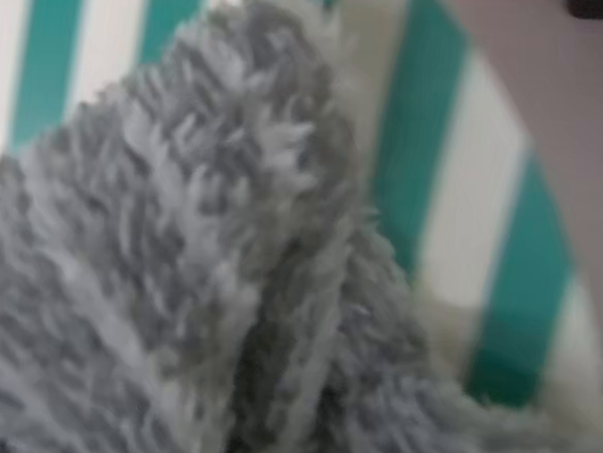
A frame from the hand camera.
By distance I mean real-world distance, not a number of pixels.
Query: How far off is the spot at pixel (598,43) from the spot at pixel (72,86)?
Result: Somewhere around 35.1 cm.
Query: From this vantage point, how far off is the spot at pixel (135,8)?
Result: About 9.1 cm.
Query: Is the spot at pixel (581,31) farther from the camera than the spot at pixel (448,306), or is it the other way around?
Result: The farther one is the spot at pixel (581,31).
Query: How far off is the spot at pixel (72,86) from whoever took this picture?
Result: Around 9.2 cm.
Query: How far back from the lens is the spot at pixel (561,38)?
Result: Close to 38.0 cm.
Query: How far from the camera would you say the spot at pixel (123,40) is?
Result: The depth is 9.2 cm.
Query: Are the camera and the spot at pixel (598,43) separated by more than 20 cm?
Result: yes
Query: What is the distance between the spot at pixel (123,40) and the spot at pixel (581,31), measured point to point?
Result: ~34.8 cm
